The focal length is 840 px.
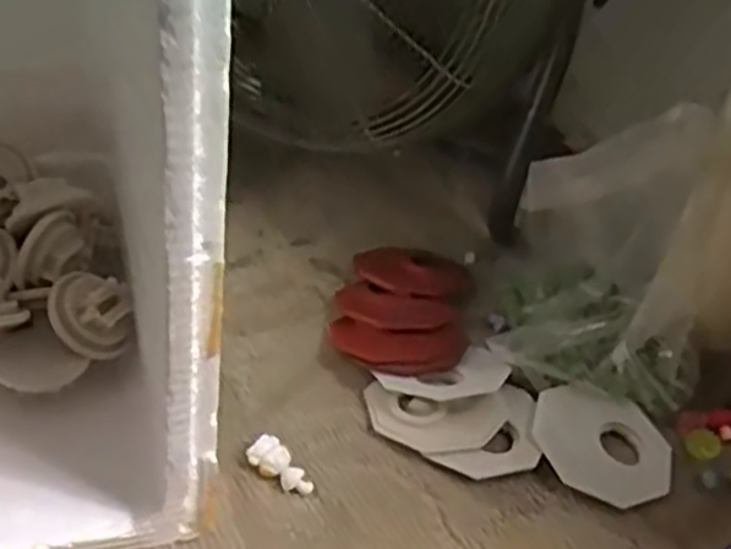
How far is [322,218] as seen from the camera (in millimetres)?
812

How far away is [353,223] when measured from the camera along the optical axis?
2.729 feet

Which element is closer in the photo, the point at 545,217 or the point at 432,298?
the point at 432,298

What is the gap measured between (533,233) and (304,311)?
9.03 inches

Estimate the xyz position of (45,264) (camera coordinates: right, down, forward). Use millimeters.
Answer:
(-220, -7, 569)

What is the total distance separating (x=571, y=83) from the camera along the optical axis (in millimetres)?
720

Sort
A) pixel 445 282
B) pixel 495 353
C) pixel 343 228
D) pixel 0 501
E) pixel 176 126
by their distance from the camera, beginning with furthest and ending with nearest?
pixel 343 228, pixel 445 282, pixel 495 353, pixel 0 501, pixel 176 126

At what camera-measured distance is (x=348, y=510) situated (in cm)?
56.2

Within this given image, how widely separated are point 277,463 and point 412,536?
101mm

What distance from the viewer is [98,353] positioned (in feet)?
1.889

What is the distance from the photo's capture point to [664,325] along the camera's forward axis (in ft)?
2.105

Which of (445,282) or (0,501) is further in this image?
(445,282)

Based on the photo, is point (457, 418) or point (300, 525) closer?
point (300, 525)

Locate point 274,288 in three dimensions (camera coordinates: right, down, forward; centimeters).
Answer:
(-8.0, 1.2, 74.2)

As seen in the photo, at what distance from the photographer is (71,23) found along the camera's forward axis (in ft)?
1.826

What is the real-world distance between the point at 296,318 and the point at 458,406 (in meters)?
0.167

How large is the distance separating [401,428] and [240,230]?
0.253 metres

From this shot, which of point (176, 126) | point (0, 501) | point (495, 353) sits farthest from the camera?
point (495, 353)

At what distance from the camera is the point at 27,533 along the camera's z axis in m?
0.484

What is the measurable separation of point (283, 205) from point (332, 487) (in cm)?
31.2

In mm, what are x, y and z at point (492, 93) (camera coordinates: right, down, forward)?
(110, -156, 737)

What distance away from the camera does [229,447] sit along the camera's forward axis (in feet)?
1.911

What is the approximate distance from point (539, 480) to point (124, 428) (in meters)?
0.299
